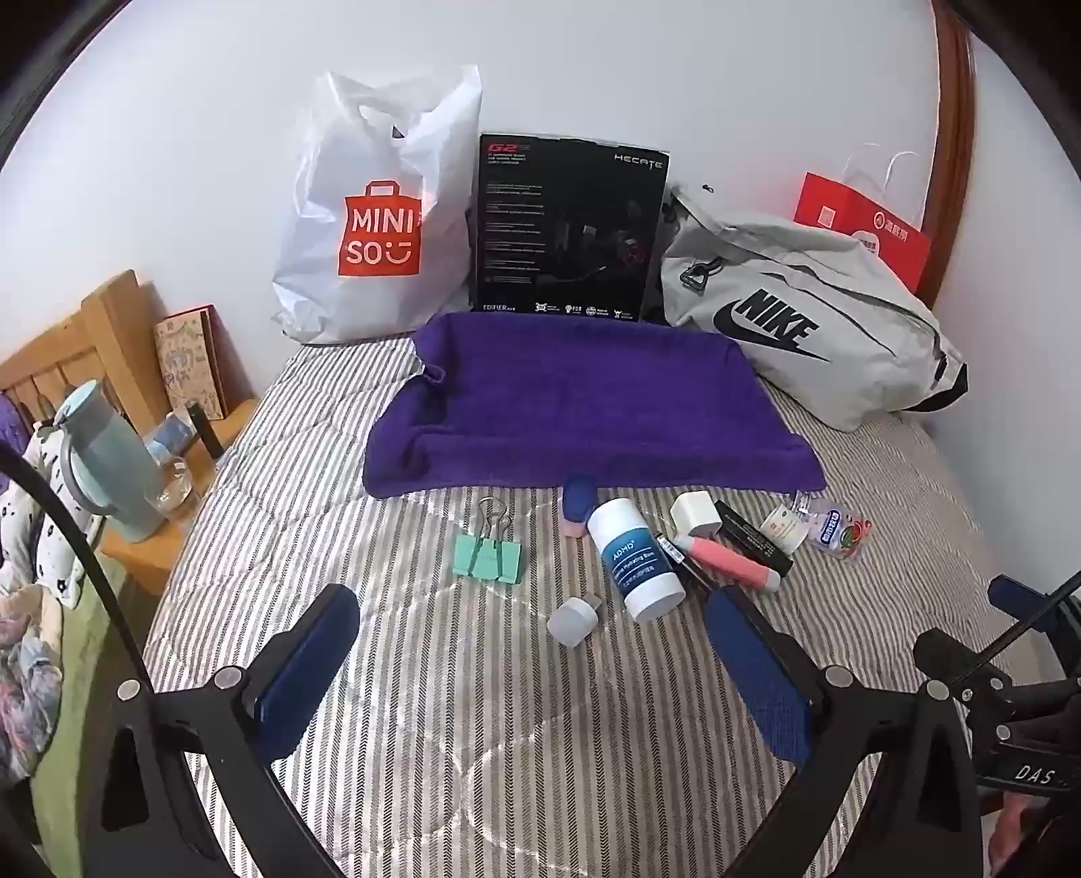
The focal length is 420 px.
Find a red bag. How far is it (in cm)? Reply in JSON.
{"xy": [835, 205], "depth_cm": 35.1}
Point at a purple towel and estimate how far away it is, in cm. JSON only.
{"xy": [519, 400], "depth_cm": 37.6}
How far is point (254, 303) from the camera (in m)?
0.537
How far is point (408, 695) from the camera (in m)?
0.199
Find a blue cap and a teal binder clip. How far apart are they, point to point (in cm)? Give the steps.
Blue cap: at (580, 489), depth ~ 26.9 cm
Teal binder clip: at (486, 556), depth ~ 25.4 cm
Difference in the image plane ~ 7.2 cm
Depth difference = 26.9 - 25.4 = 1.5 cm
Straight-line distance = sqrt(difference in the image plane**2 + depth difference**2) = sqrt(7.2**2 + 1.5**2) = 7.4 cm
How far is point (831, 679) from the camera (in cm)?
6.1
